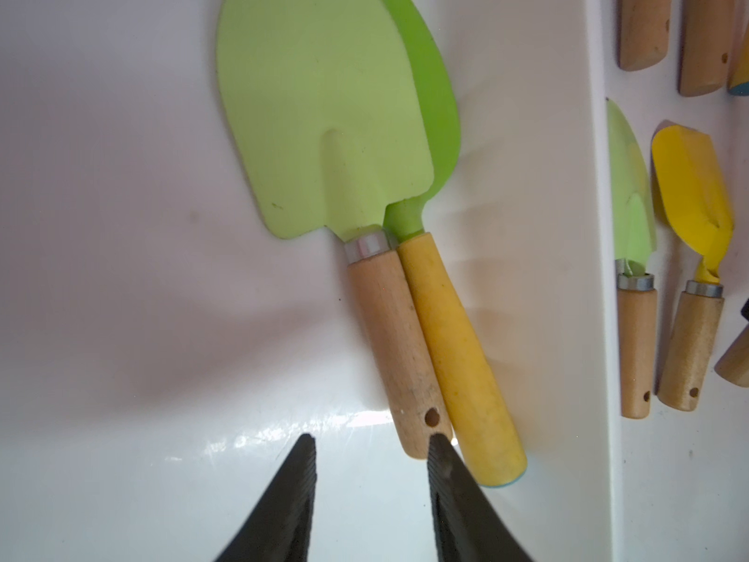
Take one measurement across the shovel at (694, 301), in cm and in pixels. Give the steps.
Physical size: about 18.1 cm
Edge pixels: (691, 129), (697, 403)
Size in pixels = sqrt((697 - 691)^2 + (403 - 129)^2) = 274 px
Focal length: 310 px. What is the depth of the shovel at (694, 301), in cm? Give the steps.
Depth = focal length * physical size / size in pixels = 310 * 18.1 / 274 = 20.5 cm
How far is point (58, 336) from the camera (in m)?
0.10
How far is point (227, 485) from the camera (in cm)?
12.4
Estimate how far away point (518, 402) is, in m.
0.14
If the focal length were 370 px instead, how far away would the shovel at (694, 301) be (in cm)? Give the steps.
Depth = focal length * physical size / size in pixels = 370 * 18.1 / 274 = 24.4 cm
